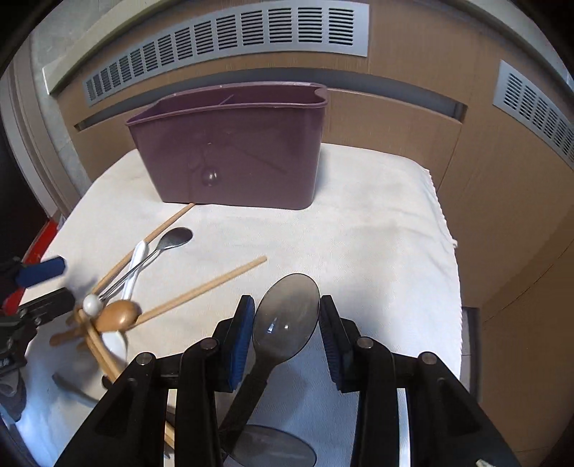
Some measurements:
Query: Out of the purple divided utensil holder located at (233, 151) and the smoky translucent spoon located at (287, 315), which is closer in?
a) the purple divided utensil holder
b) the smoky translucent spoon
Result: b
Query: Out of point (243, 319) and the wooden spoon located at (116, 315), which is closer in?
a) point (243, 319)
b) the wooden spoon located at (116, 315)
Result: a
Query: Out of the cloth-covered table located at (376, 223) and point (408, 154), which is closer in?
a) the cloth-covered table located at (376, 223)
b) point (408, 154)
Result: a
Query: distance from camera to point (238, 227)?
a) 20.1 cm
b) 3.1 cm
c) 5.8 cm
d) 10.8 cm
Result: a
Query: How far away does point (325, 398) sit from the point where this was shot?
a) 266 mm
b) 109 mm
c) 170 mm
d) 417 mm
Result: b
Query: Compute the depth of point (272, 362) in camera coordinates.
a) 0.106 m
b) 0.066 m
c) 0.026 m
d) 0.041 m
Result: a
